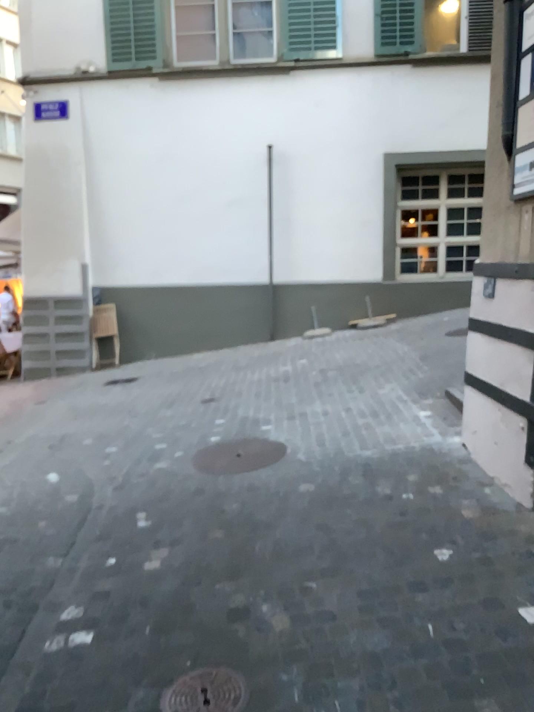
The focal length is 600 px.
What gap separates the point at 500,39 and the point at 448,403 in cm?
277

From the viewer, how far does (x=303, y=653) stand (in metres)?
2.17

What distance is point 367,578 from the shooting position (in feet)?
8.52

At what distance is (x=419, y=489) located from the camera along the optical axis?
3.41m

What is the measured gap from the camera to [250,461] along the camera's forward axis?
13.8ft

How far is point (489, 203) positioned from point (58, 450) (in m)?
3.67

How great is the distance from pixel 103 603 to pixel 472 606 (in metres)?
1.54

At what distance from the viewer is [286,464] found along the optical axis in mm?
4070

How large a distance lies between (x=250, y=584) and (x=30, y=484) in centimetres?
208

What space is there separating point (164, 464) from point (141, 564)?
1503mm

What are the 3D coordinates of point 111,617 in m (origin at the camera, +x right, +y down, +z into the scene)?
(-0.64, 1.12, 2.50)

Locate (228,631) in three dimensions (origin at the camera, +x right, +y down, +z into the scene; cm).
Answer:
(-15, 110, 234)

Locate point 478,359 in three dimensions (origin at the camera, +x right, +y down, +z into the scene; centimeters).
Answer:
(129, 6, 365)

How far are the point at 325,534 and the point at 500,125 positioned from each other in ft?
7.85

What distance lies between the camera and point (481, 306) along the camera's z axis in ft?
11.8

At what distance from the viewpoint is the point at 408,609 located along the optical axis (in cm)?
236

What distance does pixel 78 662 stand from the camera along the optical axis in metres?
2.24

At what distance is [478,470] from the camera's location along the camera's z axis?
3561 mm
